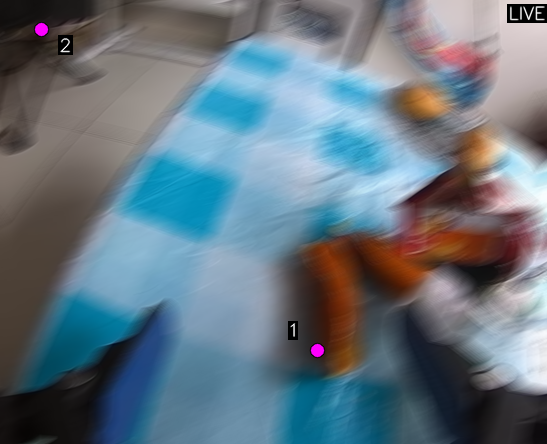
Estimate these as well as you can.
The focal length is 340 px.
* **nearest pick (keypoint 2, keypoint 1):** keypoint 1
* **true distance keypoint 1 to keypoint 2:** 51.5 inches
